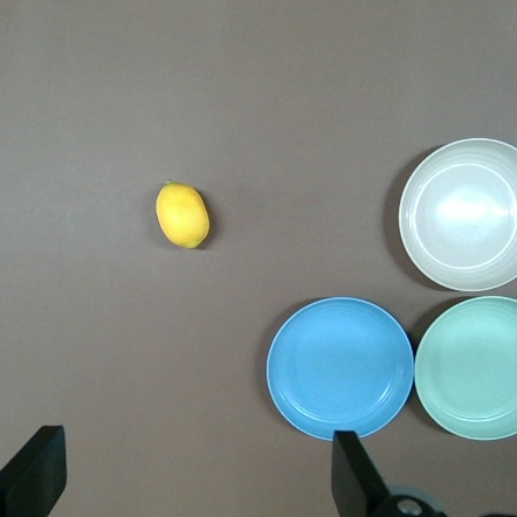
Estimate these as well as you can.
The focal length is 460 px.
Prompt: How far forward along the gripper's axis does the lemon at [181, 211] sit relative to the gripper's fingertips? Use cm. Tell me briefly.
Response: Around 39.8 cm to go.

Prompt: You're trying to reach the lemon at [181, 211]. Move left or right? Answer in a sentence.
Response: I'm going with left.

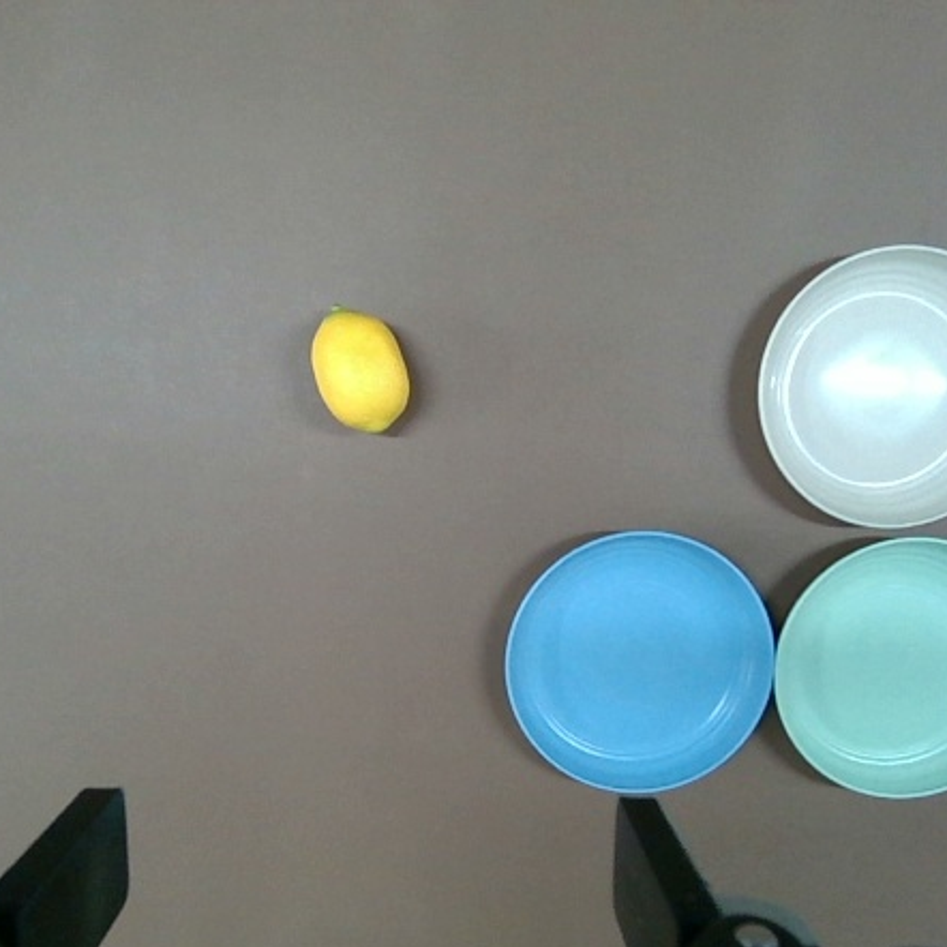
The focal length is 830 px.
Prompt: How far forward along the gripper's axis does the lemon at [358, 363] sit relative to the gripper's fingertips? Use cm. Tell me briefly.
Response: Around 39.2 cm to go.

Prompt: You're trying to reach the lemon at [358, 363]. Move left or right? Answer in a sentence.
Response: I'm going with left.

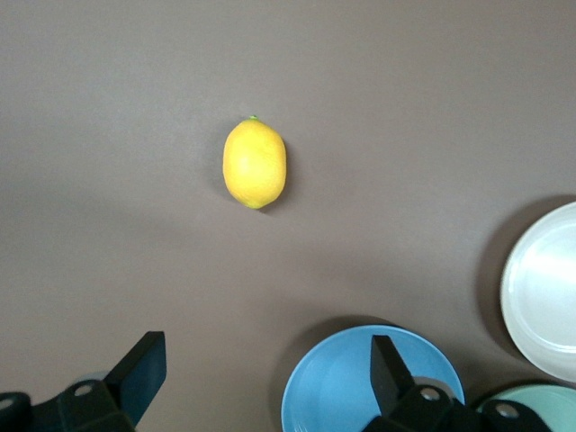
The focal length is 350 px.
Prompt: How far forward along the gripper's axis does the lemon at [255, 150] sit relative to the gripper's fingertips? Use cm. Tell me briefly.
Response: Around 15.6 cm to go.

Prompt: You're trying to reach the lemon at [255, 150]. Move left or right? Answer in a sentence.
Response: I'm going with left.

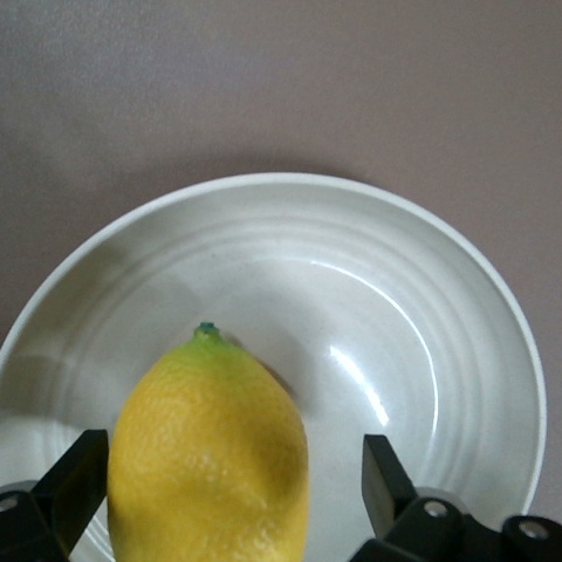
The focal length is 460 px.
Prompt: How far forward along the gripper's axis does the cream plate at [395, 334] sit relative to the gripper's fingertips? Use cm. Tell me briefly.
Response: Around 1.2 cm to go.

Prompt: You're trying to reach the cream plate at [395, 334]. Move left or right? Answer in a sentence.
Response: I'm going with right.

